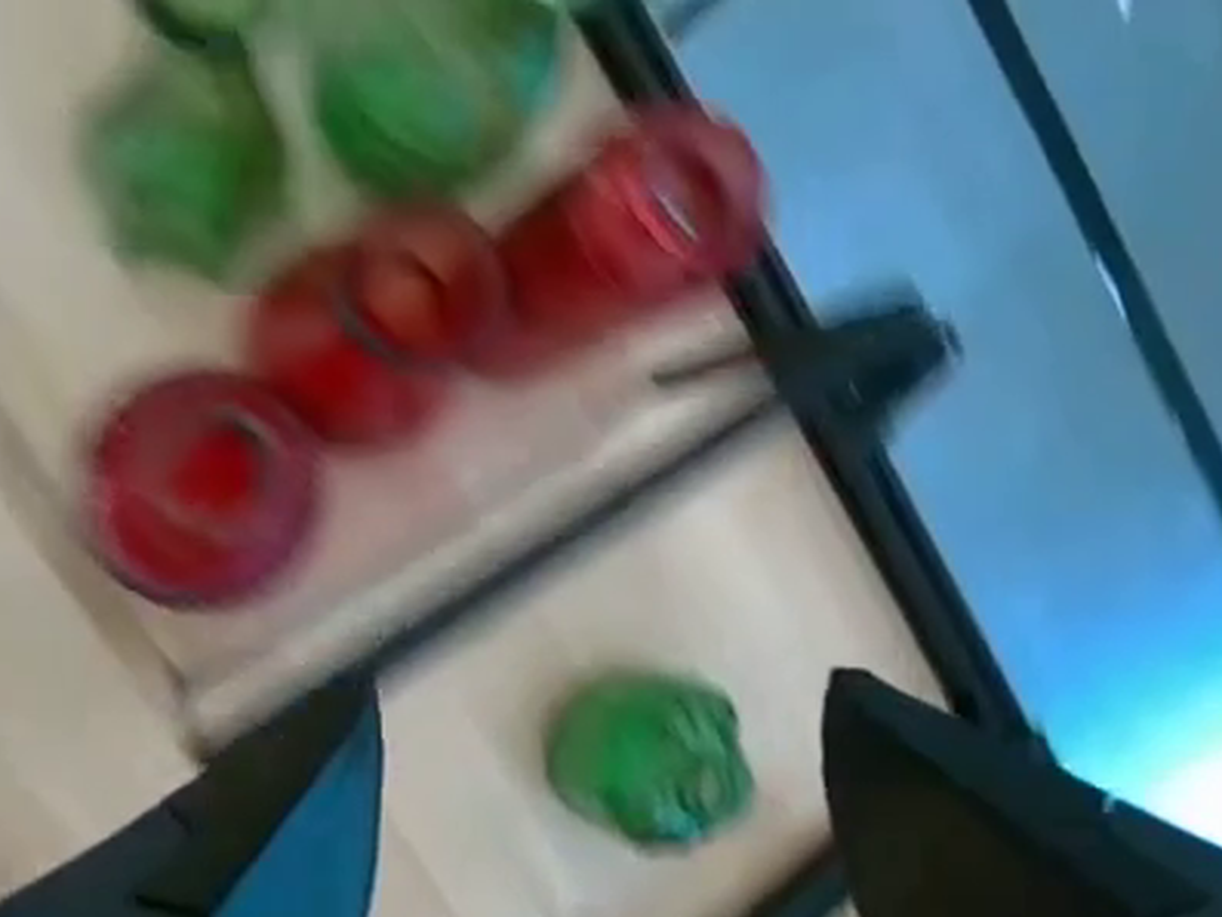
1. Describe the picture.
A blurry, tilted view shows red and green rounded objects on a pale surface with dark dividers, a bluish area to the right, and dark gripper fingers at the bottom.
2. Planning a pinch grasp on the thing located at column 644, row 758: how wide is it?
About 80mm
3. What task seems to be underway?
Picking or sorting small items
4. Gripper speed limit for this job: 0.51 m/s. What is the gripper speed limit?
The gripper speed limit is 0.51 m/s.
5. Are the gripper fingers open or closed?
Open
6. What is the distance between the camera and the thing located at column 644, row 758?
About 366mm
